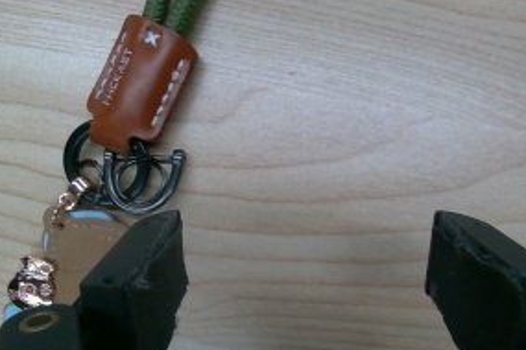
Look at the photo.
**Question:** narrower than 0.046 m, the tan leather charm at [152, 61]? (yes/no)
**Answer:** yes

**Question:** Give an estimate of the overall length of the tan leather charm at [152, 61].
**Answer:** 0.039 m

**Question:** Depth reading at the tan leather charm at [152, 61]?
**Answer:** 0.117 m

